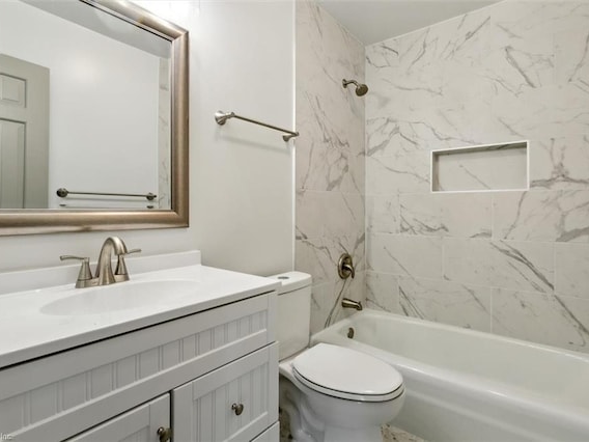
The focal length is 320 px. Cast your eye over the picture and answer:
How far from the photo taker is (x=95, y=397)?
2.15 ft

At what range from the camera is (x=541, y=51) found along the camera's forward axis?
1.74 m

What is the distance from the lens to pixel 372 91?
239 cm

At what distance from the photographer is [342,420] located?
1.20 m

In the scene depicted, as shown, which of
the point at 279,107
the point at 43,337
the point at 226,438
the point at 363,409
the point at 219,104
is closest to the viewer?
the point at 43,337

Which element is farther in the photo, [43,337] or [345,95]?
[345,95]

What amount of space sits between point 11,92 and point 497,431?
2089mm

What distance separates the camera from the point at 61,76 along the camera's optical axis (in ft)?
3.48

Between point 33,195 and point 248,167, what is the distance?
0.85 metres

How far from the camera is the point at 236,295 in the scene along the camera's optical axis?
92 cm

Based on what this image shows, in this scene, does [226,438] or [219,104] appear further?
[219,104]

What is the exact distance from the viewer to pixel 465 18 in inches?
78.2

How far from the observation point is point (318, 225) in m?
2.00

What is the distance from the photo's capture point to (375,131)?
2.37 m

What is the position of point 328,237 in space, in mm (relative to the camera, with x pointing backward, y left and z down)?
(-2063, -222, 105)

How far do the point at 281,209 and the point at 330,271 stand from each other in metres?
0.57

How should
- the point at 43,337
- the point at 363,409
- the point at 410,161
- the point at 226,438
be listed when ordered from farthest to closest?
1. the point at 410,161
2. the point at 363,409
3. the point at 226,438
4. the point at 43,337

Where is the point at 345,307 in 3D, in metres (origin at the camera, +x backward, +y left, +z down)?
(-2.15, -0.35, 0.59)

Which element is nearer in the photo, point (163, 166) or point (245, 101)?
point (163, 166)

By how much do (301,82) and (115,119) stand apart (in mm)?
1077

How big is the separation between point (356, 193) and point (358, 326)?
0.94m

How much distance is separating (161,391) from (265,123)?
126 centimetres

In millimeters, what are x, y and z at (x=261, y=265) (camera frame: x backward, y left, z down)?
(-1677, 168, 231)
